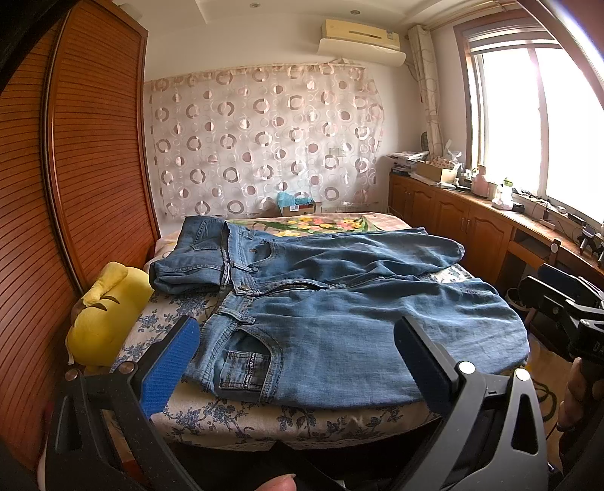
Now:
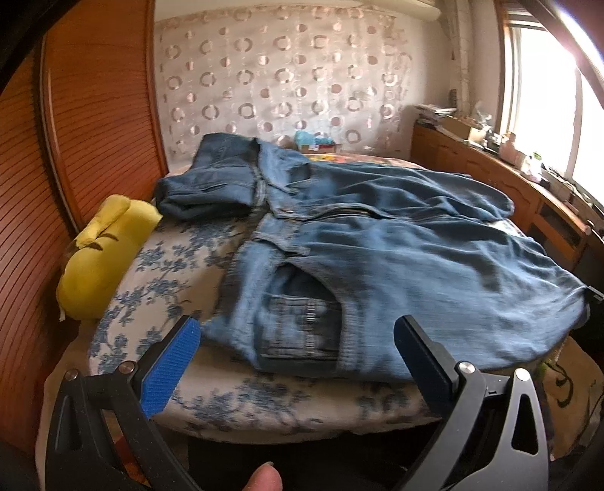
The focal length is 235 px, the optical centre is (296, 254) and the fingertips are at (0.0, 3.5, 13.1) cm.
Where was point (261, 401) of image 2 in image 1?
[217, 415]
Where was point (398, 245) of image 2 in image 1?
[327, 311]
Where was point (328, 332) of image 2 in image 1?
[261, 375]
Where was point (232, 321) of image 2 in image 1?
[200, 366]
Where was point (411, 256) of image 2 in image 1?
[331, 320]
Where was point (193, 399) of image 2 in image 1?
[176, 413]
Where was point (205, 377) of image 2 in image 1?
[185, 400]
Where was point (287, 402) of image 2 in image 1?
[233, 416]
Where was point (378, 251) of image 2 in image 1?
[303, 319]
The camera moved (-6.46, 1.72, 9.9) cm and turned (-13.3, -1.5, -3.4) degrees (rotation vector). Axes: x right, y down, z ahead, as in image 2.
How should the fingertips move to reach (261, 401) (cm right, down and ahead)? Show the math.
In image 1: (217, 415)
Lens distortion: too large to triangulate
Depth by eye ≈ 13.9 cm
Right of the camera ≈ -2.5 cm
Down from the camera ≈ 10.2 cm
Offset = (right, down, depth) - fingertips = (-2.5, 10.2, 13.9) - (0.0, 3.5, 13.1) = (-2.5, 6.7, 0.8) cm
Between the fingers? no
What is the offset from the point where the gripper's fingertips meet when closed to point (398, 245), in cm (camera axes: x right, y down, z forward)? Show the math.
In image 1: (327, 311)
Lens distortion: too large to triangulate
Depth by eye ≈ 25.5 cm
Right of the camera ≈ 11.8 cm
Down from the camera ≈ -1.0 cm
Offset = (right, down, depth) - fingertips = (11.8, -1.0, 25.5) - (0.0, 3.5, 13.1) = (11.8, -4.5, 12.4) cm
Between the fingers? no
